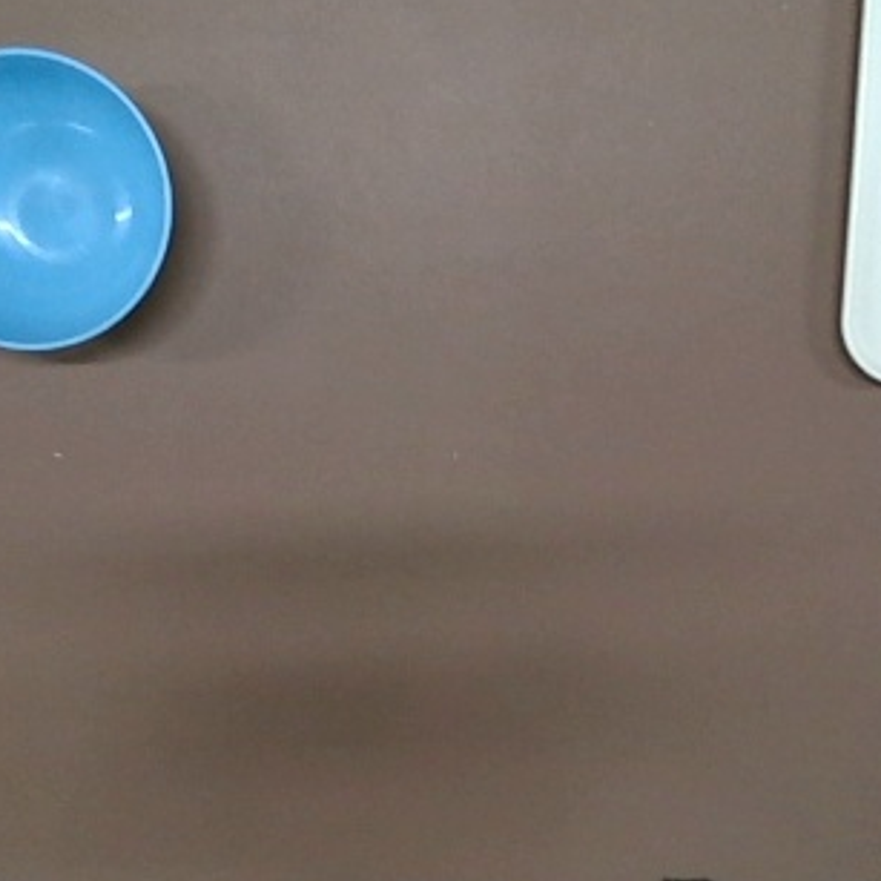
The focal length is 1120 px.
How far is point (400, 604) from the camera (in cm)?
59.1
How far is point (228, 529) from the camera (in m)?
0.583
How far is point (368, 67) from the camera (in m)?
0.543
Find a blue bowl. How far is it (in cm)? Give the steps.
Pixel: (24, 170)
Opposite edges: (24, 50), (24, 348)
Size in the image = 348 - 50 = 298 px
Real size ≈ 13.5 cm
Depth = focal length × real size / size in the image = 1120 × 13.5 / 298 = 50.7 cm
